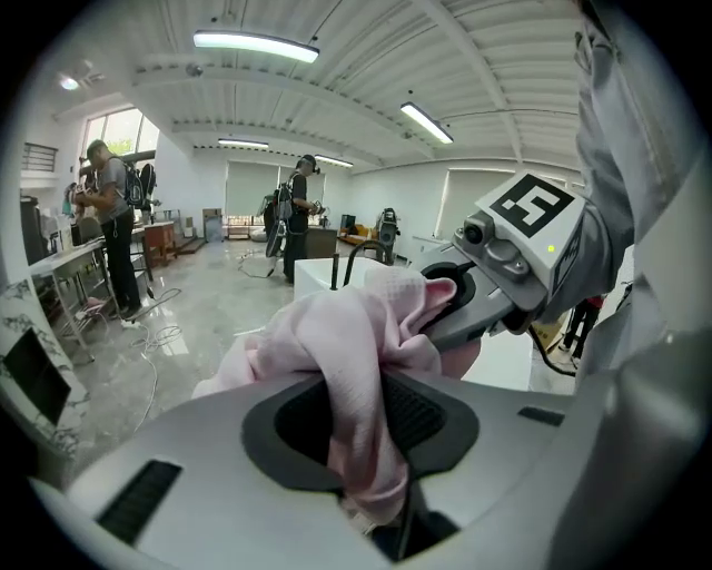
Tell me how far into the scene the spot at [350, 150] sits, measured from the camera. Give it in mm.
3821 mm

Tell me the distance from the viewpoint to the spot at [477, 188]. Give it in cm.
286.6 cm

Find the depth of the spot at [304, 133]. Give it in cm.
300.3 cm

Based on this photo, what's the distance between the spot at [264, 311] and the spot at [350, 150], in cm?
455.4 cm

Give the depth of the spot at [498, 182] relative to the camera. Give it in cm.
250.0 cm

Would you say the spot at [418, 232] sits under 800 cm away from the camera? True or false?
True

